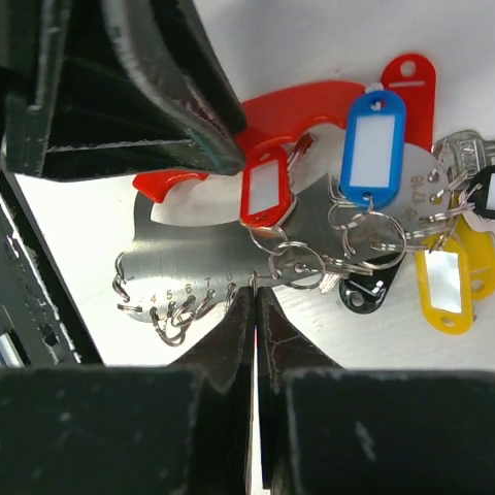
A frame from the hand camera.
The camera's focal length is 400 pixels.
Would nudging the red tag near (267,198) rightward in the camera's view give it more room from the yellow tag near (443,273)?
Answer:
No.
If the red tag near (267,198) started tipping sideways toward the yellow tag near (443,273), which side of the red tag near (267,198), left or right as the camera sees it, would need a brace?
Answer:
Right.
